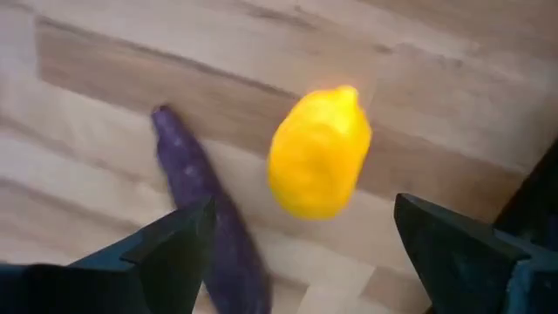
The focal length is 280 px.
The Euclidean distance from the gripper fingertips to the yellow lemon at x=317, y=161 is 0.026 m.
